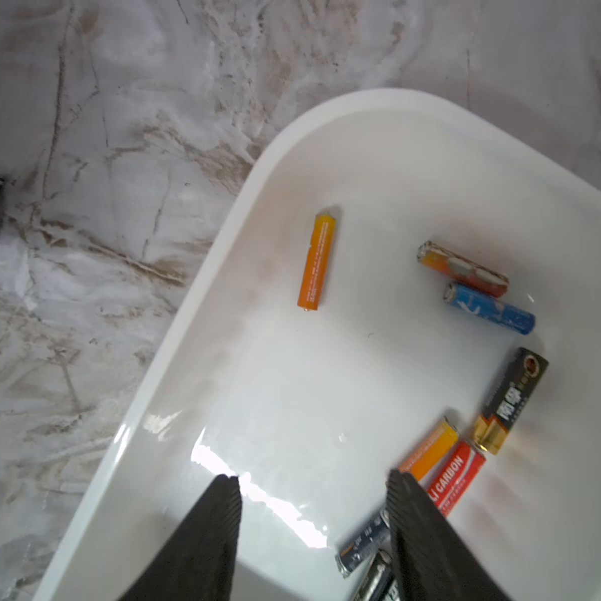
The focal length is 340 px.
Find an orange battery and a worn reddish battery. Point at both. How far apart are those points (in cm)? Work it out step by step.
Orange battery: pixel (317, 261), depth: about 16.3 cm
Worn reddish battery: pixel (437, 257), depth: about 16.2 cm
Offset in the image plane: about 5.8 cm
Depth offset = 16.3 - 16.2 = 0.1 cm
Total distance = sqrt(offset in the image plane^2 + depth offset^2) = sqrt(5.8^2 + 0.1^2) = 5.8 cm
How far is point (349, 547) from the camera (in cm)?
17.1
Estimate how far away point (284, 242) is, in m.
0.169
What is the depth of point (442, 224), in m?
0.168
